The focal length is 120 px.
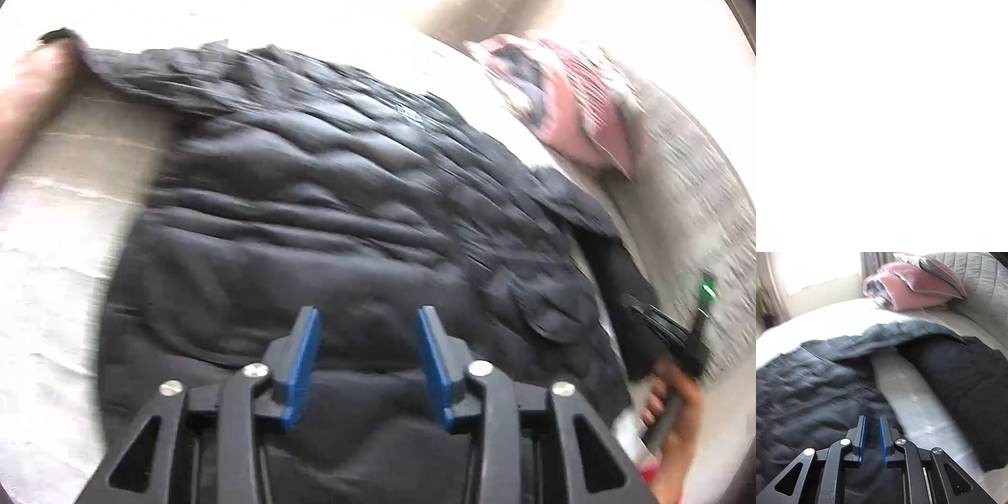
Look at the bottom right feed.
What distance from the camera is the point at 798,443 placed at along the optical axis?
13.7 centimetres

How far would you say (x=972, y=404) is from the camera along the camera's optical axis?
15.5 centimetres

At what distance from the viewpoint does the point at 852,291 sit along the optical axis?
1.844 metres

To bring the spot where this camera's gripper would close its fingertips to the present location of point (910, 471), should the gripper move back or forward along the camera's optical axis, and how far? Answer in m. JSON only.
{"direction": "back", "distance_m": 0.078}

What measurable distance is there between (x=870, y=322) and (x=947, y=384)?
488 millimetres

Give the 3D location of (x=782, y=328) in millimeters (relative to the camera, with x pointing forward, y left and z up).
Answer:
(838, 1008, 549)

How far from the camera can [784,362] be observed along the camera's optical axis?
283 mm

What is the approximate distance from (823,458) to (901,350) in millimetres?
313

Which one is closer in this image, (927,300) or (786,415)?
(786,415)

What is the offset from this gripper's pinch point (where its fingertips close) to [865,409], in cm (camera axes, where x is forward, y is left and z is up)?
(6.4, 1.8, -0.3)

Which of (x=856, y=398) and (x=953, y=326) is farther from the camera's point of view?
(x=953, y=326)

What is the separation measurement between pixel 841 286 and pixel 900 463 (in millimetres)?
2579

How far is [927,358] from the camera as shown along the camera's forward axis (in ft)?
0.793

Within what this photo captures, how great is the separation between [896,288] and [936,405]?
0.754 metres

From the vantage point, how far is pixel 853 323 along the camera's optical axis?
564 mm

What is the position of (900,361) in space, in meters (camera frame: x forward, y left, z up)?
(0.319, -0.050, 0.044)

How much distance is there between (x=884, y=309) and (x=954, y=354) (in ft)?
2.155

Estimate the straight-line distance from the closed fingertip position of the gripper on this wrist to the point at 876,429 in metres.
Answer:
0.050

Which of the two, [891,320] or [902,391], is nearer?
[902,391]

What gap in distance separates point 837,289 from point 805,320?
1.549m

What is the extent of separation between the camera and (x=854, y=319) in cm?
61.1

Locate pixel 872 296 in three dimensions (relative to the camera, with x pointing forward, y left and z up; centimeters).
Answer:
(92.0, 6.9, 75.8)

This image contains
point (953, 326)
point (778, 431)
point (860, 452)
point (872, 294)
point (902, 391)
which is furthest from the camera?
point (872, 294)

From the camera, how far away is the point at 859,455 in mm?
64

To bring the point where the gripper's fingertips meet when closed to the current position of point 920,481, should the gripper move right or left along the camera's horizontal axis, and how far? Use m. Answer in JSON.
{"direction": "right", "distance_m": 0.030}

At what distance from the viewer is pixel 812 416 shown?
174mm

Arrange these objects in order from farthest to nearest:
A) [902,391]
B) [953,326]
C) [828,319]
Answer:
[828,319] > [953,326] > [902,391]
